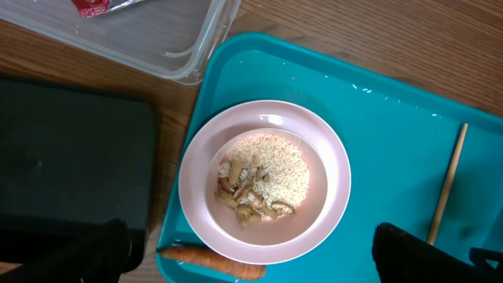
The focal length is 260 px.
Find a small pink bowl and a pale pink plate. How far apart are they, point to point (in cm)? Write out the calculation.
Small pink bowl: at (268, 233), depth ≈ 27.2 cm
Pale pink plate: at (261, 114), depth ≈ 26.7 cm
Gap in the image plane ≈ 12.6 cm
Depth gap = 27.2 - 26.7 = 0.5 cm
Total distance = √(gap in the image plane² + depth gap²) = √(12.6² + 0.5²) = 12.6 cm
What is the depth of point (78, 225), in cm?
29.1
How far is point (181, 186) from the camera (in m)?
0.271
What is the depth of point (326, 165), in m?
0.285
